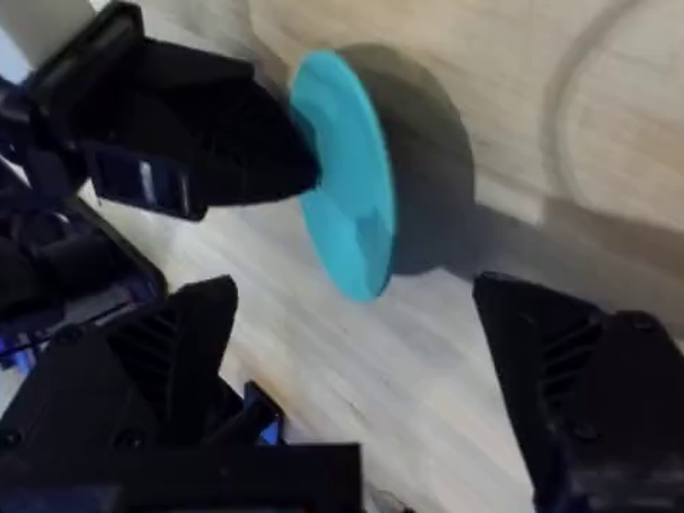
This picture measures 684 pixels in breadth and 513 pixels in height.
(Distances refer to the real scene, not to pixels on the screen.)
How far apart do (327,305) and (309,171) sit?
10.1 centimetres

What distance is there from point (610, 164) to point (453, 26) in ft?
0.259

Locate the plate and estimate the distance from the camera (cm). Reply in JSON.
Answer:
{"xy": [351, 191], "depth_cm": 24.3}

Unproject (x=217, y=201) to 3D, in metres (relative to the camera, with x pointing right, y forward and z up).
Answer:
(-0.058, 0.244, 0.026)

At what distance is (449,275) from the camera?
25.0cm

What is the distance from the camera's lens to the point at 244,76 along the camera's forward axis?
0.269m

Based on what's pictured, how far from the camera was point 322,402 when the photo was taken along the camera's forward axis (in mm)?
385

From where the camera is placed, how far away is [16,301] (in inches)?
18.42

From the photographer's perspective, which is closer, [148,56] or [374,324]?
[148,56]

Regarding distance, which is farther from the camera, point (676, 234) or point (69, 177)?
point (69, 177)

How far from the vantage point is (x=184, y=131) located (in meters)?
0.234

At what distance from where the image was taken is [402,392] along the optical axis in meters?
0.311

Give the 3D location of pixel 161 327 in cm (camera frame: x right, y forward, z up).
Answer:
(-5.3, 15.6, -2.1)

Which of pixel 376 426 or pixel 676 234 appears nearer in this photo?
pixel 676 234

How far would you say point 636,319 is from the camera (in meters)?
0.140

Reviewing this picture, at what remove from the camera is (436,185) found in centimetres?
23.5

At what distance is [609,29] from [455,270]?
11.8cm

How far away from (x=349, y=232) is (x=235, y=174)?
61mm
